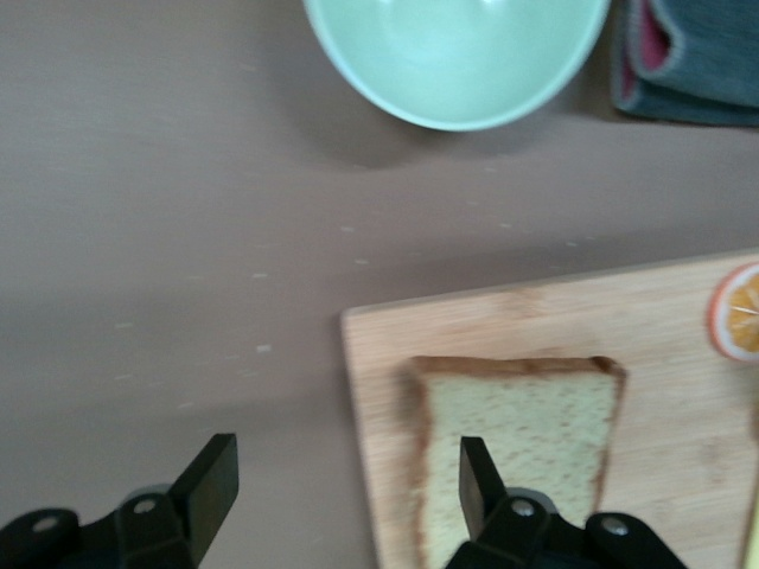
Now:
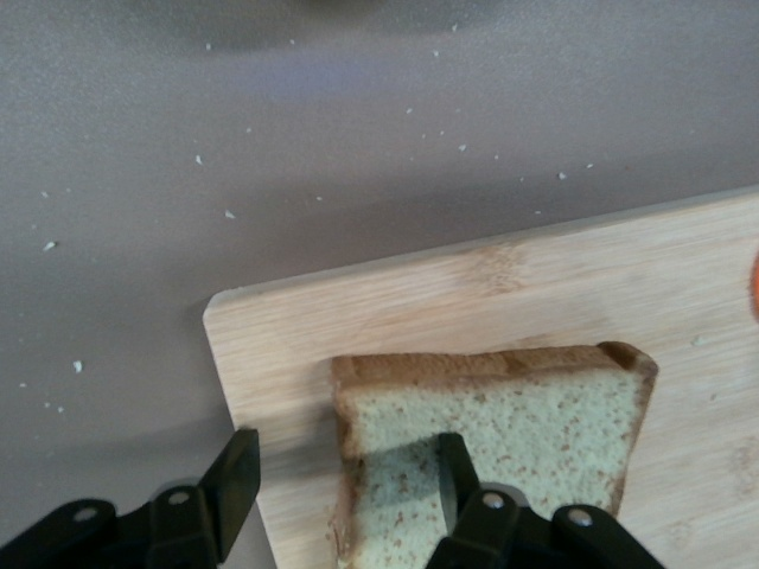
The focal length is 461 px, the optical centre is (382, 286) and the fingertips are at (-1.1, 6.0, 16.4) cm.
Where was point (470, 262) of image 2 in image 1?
[507, 297]
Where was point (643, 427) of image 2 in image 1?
[624, 417]
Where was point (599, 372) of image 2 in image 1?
[586, 374]
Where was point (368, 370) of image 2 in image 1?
[437, 363]
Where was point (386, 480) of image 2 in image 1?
[445, 435]
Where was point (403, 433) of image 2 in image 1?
[457, 404]
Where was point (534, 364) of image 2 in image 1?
[543, 366]
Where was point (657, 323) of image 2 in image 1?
[636, 345]
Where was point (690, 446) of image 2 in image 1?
[668, 439]
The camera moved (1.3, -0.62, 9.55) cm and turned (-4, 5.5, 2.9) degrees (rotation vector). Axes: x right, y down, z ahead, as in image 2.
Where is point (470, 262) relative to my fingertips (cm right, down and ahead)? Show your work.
In image 1: (507, 297)
Lens distortion: small
Without the rotation = (507, 297) rotated by (4, -5.5, -2.9) degrees = (460, 260)
Disparity in x = 460 - 470 = -10 px
Pixels from centre = 460 - 382 = 78 px
Depth = (focal length × move right - pixels from centre × move ahead) / disparity = (461 × 1.3 - 78 × 9.55) / (-10) = (599.3 - 744.9) / (-10) = -145.6 / (-10) = 14.6 cm
Right of the camera = (x - centre x) × depth / focal length = (470 - 382) × 14.6 / 461 = 2.8 cm
Down from the camera = (y - centre y) × depth / focal length = (262 - 286) × 14.6 / 461 = -0.8 cm
From the fingertips = (right, down, depth) - fingertips = (2.8, -0.8, 14.6) - (-1.1, 6.0, 16.4) = (3.9, -6.8, -1.8) cm
If I closed now, would that point be between the fingertips? no
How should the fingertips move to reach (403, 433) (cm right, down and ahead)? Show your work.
In image 1: (457, 404)
Lens distortion: small
Without the rotation = (457, 404) rotated by (4, -5.5, -2.9) degrees = (416, 366)
Disparity in y = 366 - 433 = -67 px
Pixels from centre = 366 - 286 = 80 px
Depth = (focal length × move down - pixels from centre × move ahead) / disparity = (461 × (-0.62) - 80 × 9.55) / (-67) = (-285.82 - 764) / (-67) = -1049.82 / (-67) = 15.7 cm
Right of the camera = (x - centre x) × depth / focal length = (403 - 382) × 15.7 / 461 = 0.7 cm
Down from the camera = (y - centre y) × depth / focal length = (433 - 286) × 15.7 / 461 = 5.0 cm
From the fingertips = (right, down, depth) - fingertips = (0.7, 5.0, 15.7) - (-1.1, 6.0, 16.4) = (1.8, -1.0, -0.7) cm
If I closed now, would that point be between the fingertips? yes
